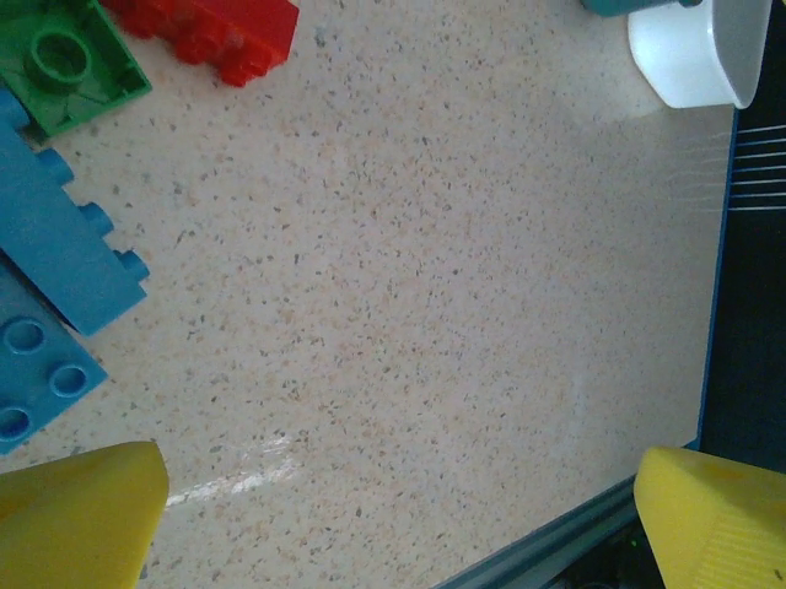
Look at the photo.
Which sideways direction is toward the green brick seen at column 69, row 68 for the gripper, left or right?
A) right B) left
Answer:
B)
Need to move the gripper away from the studs-up blue brick seen at column 50, row 236 — which way sideways should it go?
A) left B) right
Answer:
B)
The small blue brick seen at column 47, row 371 doesn't move. Which direction in the frame, up or down, does the studs-up blue brick seen at column 50, row 236 have to travel to reach it?
A) up B) down
Answer:
B)
which direction should the gripper slide sideways so it gets closer to the small blue brick seen at column 47, row 371?
A) left B) right
Answer:
A)
The green brick seen at column 69, row 68 doesn't move. Which direction in the frame, up or down, does the small blue brick seen at column 47, row 371 have to travel to reach it?
A) down B) up
Answer:
B)
